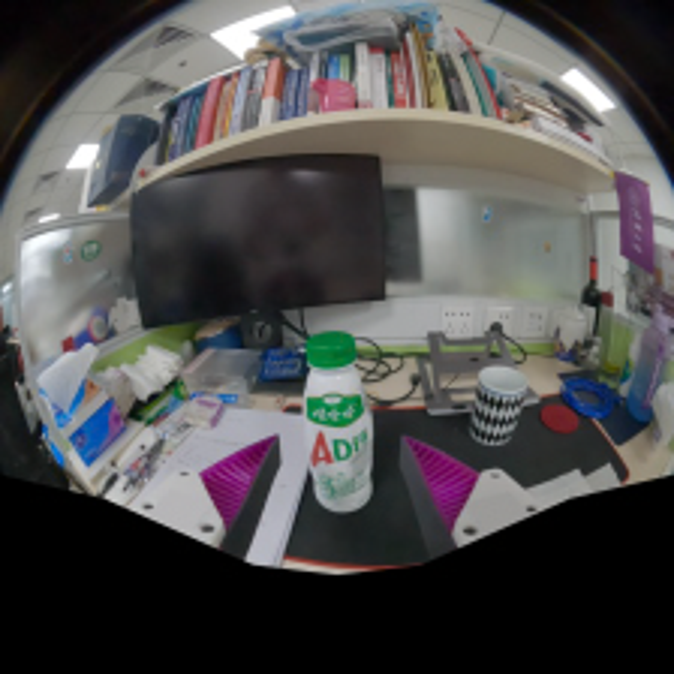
[request] Tell me whether the black-and-white patterned cup located at (x=500, y=410) is closer to the camera than the dark monitor located at (x=266, y=242). Write 1 for yes and 0 for no.
[reply] 1
[request] Quick one: depth of the spot at pixel (x=470, y=166), in inches? Leave out the unit.
[reply] 18.3
[request] Less than 20 inches between the lens and the white plastic bottle located at (x=335, y=443)? Write 1 for yes and 0 for no.
[reply] 1
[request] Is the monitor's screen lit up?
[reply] No, it is dark.
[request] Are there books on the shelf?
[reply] Yes, a row of them.
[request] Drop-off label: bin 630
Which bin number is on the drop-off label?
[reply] Bin 630
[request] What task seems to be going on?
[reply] The gripper seems to be about to grasp the white bottle with the green cap.
